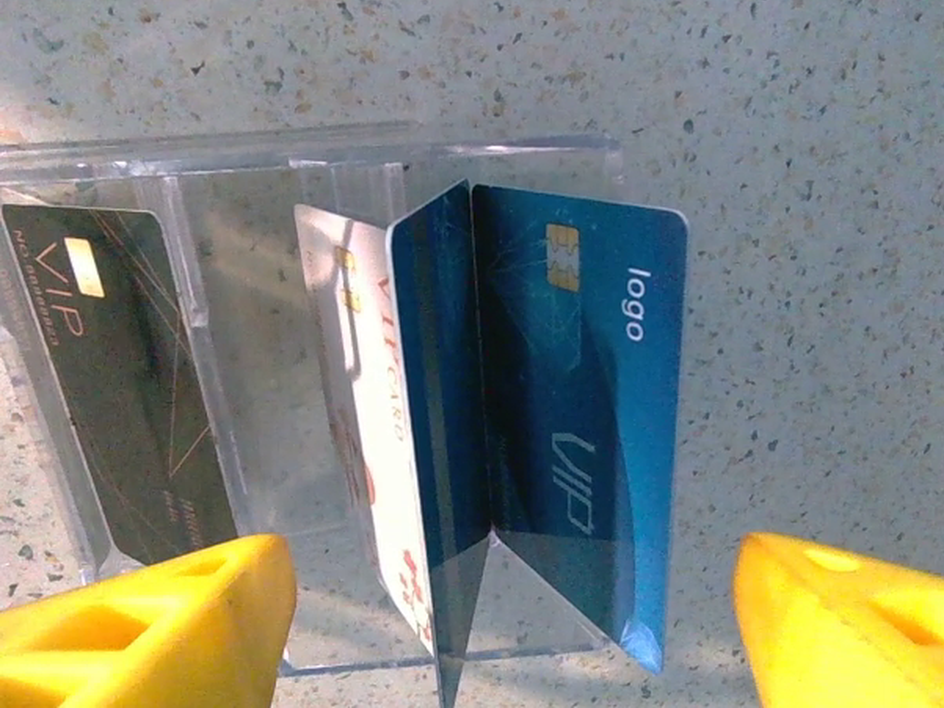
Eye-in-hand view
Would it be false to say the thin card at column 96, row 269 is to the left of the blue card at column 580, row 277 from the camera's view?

no

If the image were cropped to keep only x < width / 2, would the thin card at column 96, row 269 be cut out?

no

